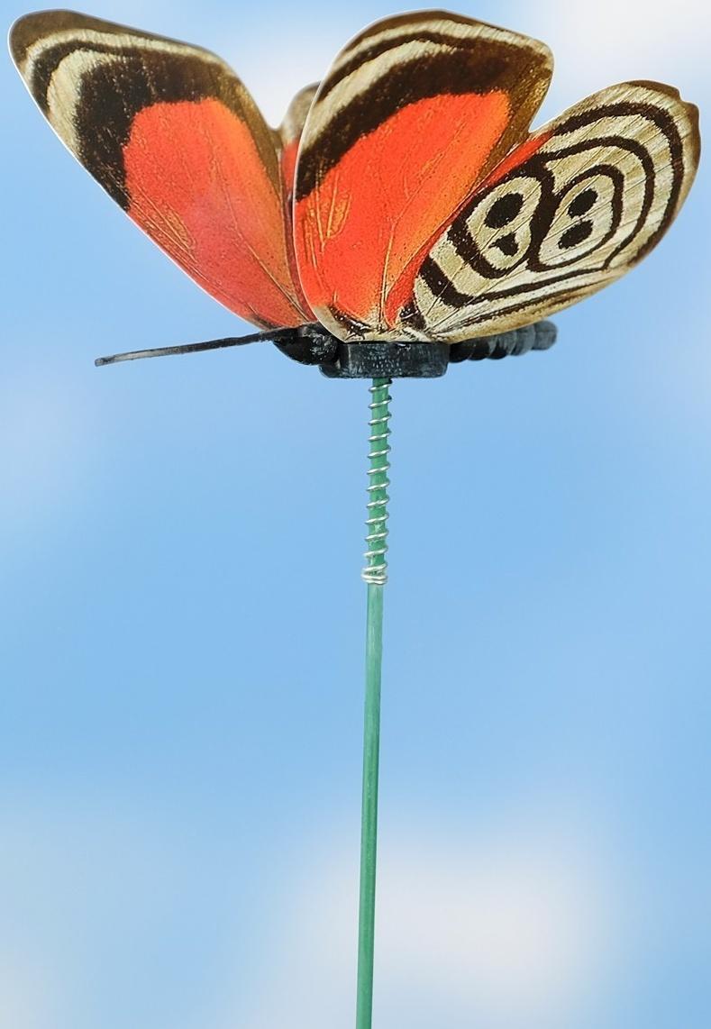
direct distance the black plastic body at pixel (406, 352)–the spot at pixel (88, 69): 6.0 centimeters
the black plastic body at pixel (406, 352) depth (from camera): 38.3 centimeters
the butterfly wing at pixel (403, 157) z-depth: 35.1 centimeters
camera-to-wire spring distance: 39.3 centimeters
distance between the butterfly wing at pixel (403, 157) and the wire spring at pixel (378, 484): 6.0 centimeters
